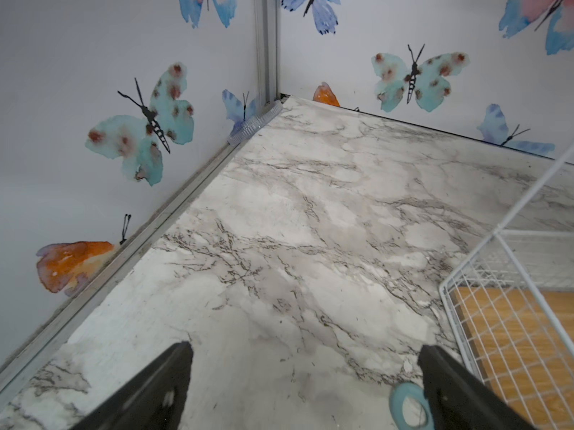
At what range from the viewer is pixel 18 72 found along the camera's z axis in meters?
0.209

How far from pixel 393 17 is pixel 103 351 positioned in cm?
52.5

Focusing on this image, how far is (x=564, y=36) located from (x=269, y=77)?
45.6 cm

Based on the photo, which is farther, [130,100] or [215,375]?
[130,100]

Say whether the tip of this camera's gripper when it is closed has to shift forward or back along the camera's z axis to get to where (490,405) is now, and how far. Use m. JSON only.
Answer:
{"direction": "back", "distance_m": 0.035}

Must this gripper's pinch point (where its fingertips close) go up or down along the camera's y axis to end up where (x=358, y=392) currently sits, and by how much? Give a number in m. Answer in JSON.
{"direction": "down", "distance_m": 0.066}

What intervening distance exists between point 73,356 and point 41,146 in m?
0.171

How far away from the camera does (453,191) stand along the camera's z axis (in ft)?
1.004

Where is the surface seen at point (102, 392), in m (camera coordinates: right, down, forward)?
(-0.122, 0.111, 0.169)

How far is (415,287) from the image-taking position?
0.217 m

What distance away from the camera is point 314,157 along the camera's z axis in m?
0.347

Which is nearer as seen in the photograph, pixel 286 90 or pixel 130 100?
pixel 130 100

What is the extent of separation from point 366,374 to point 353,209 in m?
0.160

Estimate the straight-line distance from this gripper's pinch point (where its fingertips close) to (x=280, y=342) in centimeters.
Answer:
10.3

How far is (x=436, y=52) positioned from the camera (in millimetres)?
377

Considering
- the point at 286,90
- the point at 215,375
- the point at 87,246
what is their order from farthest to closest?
the point at 286,90, the point at 87,246, the point at 215,375

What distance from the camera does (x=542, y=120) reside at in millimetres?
374

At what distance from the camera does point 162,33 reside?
1.000ft

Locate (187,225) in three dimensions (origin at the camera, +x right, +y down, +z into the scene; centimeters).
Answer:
(-10.3, 1.1, 26.1)

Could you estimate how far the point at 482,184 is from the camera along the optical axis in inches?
12.47

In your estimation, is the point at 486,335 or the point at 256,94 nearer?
the point at 486,335

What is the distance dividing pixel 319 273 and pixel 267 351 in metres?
0.077

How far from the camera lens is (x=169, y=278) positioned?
0.223 metres

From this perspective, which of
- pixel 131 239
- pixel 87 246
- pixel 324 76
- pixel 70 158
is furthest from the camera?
pixel 324 76

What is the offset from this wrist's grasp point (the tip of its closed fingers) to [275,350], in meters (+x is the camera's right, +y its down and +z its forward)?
(-0.016, 0.045, 0.090)

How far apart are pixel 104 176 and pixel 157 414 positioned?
278 mm

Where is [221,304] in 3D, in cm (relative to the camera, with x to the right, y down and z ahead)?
(-5.4, 7.1, 20.7)
